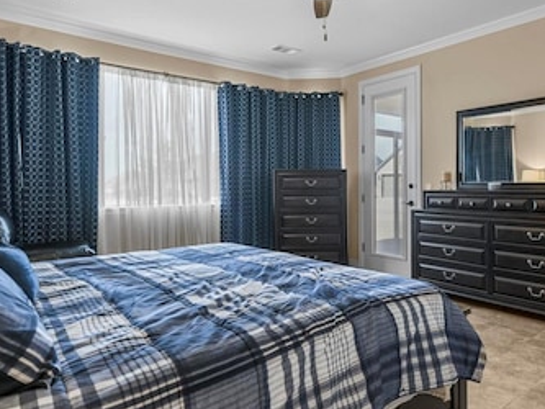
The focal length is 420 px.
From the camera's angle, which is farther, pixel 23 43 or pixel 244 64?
pixel 244 64

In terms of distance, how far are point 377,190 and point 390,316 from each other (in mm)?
3632

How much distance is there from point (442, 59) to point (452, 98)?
1.48 ft

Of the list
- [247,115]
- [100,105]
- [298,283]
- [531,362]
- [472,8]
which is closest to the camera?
[298,283]

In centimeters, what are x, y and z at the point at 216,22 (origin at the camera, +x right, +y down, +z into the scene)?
(-49, -168, 377)

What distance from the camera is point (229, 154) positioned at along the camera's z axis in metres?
4.83

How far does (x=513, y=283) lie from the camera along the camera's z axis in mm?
3285

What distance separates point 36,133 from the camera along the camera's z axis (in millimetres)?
3655

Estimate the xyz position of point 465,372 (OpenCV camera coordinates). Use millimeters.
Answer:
(840, 719, 1777)

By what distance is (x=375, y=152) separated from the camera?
5.02m

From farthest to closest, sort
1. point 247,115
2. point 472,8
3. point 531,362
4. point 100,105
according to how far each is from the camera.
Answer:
point 247,115 > point 100,105 > point 472,8 > point 531,362

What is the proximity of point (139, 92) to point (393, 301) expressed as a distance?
3.58 m

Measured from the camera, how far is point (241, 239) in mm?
4897

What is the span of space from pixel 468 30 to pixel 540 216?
6.50 feet

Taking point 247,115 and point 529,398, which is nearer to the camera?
point 529,398

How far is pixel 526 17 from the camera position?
3477mm

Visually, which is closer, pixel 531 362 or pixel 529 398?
pixel 529 398

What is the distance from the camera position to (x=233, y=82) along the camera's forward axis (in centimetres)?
493

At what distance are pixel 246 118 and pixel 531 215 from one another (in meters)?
3.13

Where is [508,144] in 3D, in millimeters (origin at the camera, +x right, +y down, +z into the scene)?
(2177, -554, 3651)

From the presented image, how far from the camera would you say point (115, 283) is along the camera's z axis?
1975 millimetres

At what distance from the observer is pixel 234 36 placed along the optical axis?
4.15 m

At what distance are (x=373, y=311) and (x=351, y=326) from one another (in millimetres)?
142
